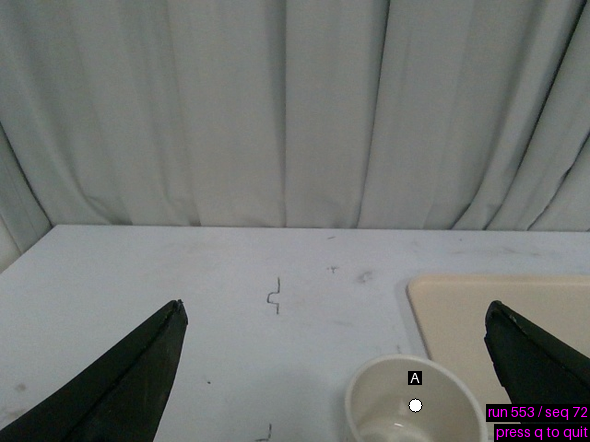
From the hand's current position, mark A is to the right.
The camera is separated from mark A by thirty-two centimetres.
